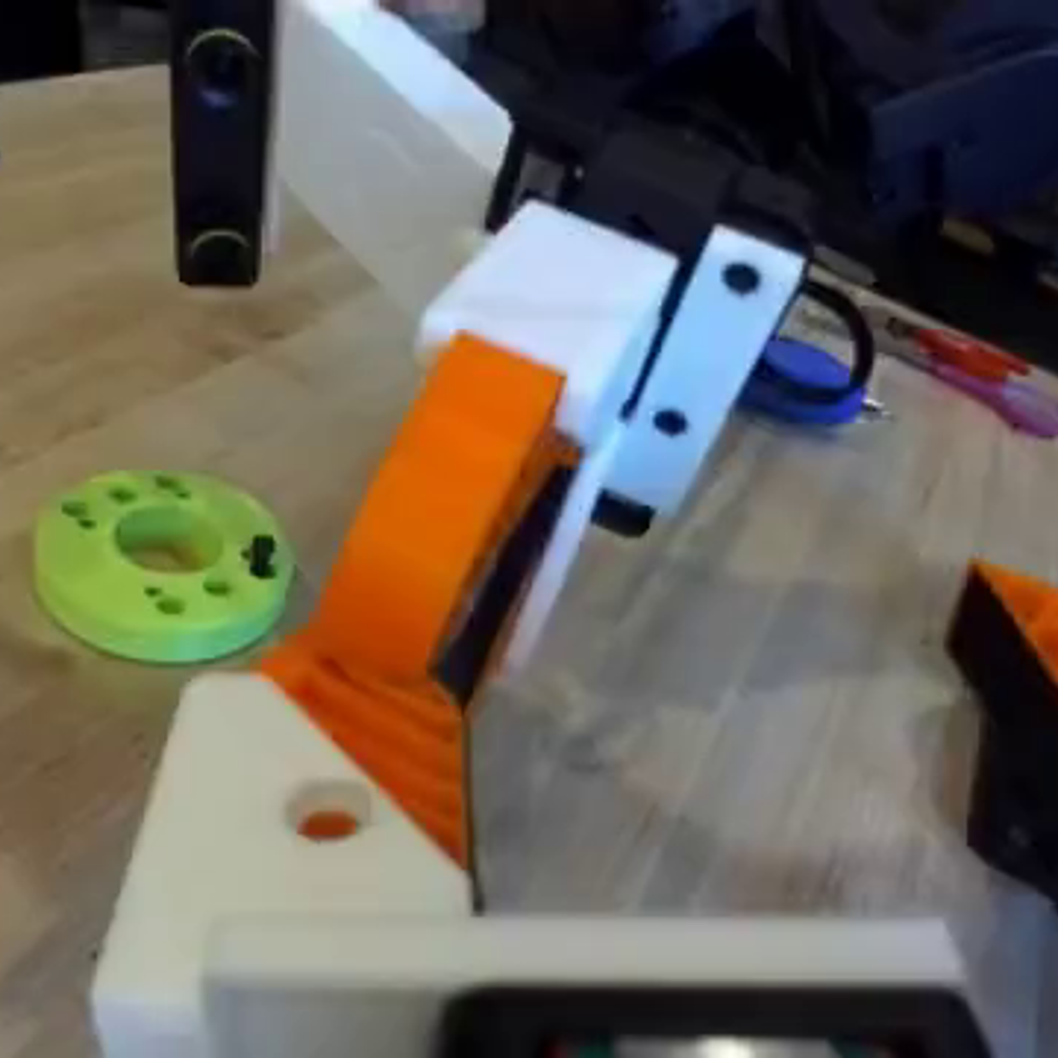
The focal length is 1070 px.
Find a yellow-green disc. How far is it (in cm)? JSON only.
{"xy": [163, 548], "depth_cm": 40.5}
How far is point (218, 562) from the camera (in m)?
0.384
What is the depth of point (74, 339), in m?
0.507
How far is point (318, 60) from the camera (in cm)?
27.5
